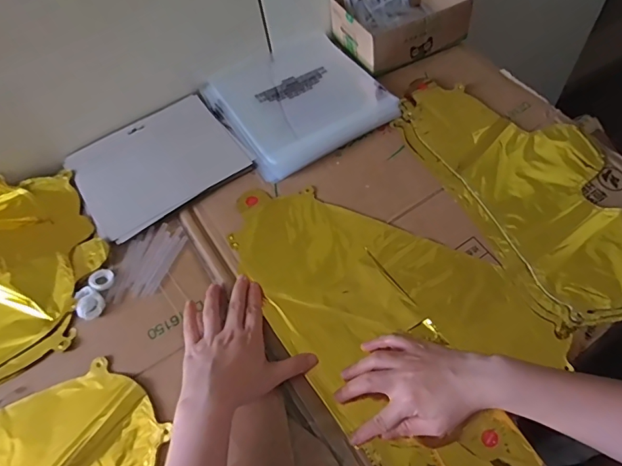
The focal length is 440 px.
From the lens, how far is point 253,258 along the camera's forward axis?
21.24 inches

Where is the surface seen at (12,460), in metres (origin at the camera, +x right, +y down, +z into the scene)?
(-0.276, 0.214, 0.452)

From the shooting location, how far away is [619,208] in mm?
516

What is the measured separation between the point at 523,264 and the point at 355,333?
8.44 inches

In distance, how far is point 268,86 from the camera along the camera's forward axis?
674 mm

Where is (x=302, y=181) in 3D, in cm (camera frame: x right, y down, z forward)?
(-0.9, -6.8, 59.0)

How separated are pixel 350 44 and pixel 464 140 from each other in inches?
9.63

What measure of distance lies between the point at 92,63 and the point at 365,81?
0.388 meters

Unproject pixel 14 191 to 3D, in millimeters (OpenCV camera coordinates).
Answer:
(-381, -53, 624)

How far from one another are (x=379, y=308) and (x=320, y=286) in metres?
0.072

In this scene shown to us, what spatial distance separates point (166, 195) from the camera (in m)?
0.598

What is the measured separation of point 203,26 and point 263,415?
1.813 feet

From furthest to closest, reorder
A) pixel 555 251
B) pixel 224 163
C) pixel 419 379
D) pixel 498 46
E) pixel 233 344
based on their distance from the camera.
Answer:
1. pixel 498 46
2. pixel 224 163
3. pixel 555 251
4. pixel 233 344
5. pixel 419 379

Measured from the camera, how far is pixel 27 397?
1.585 feet

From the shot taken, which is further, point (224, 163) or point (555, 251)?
point (224, 163)

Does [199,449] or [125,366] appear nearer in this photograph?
[199,449]

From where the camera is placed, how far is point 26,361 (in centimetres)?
50.2

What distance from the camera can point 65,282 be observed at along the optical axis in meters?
0.539

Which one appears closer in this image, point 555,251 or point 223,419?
point 223,419

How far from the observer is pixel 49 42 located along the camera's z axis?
2.090 feet

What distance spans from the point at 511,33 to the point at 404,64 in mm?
684

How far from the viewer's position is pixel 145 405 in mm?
458

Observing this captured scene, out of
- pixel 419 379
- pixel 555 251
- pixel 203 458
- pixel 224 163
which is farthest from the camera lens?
pixel 224 163
